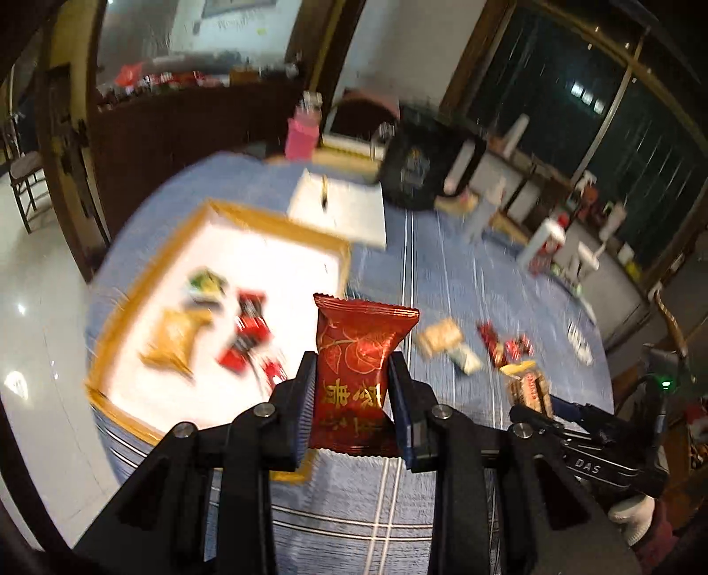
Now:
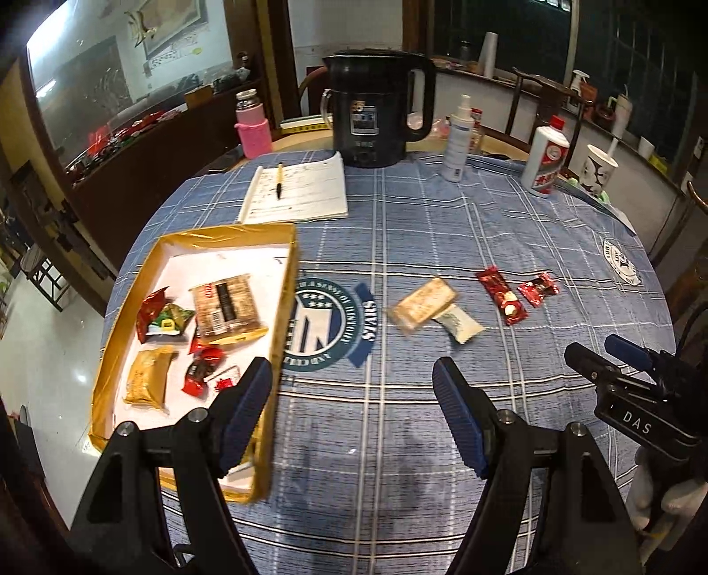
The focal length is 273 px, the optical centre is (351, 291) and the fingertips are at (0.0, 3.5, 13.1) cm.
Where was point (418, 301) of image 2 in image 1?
[436, 334]
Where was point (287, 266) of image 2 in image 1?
[338, 274]
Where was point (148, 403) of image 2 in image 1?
[171, 366]
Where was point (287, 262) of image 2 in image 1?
[337, 271]
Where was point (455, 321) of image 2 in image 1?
[464, 357]
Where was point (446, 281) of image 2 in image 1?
[456, 324]
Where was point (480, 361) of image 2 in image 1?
[474, 391]
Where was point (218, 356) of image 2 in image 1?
[264, 337]
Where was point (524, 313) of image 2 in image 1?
[506, 363]
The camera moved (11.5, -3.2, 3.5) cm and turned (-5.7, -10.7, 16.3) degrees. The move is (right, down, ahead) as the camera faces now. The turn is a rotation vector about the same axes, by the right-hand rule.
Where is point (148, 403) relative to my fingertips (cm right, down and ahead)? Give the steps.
Match in image 1: (171, 366)
Lens distortion: too large to triangulate
Depth by eye ~ 21.7 cm
Right of the camera ~ -22.3 cm
Down from the camera ~ 12.3 cm
Offset = (right, down, depth) - fingertips = (-22.3, 12.3, 21.7) - (0.0, 3.5, 13.1) = (-22.3, 8.8, 8.6) cm
Between the fingers? no
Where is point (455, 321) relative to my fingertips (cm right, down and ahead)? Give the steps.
Match in image 1: (464, 357)
Lens distortion: too large to triangulate
Depth by eye ~ 26.5 cm
Right of the camera ~ 10.7 cm
Down from the camera ~ 3.1 cm
Offset = (right, down, depth) - fingertips = (10.7, 3.1, 26.5) - (0.0, 3.5, 13.1) = (10.7, -0.4, 13.4) cm
Between the fingers? no
